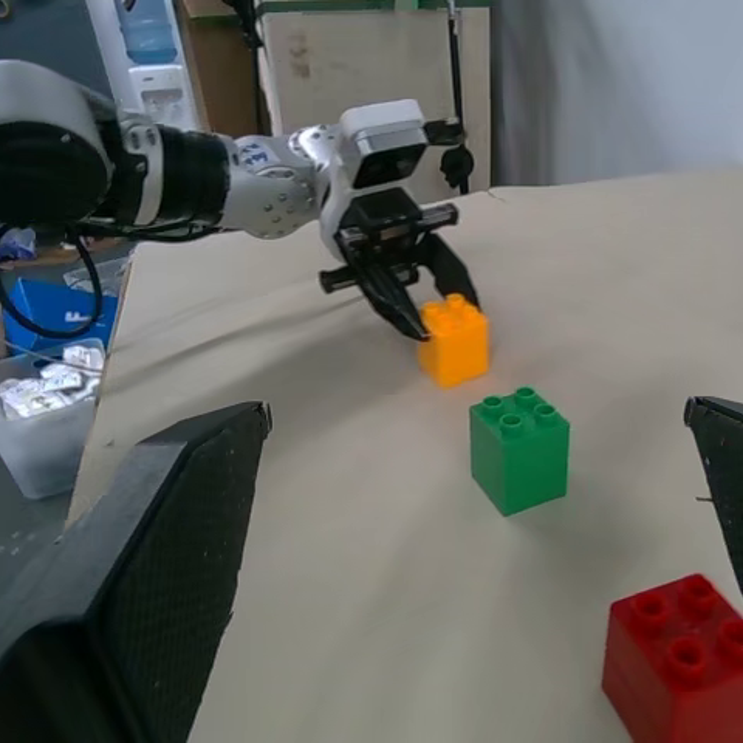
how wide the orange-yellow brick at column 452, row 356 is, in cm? 3.5
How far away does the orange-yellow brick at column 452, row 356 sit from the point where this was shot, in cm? 34.2
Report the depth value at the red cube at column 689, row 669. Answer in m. 0.143
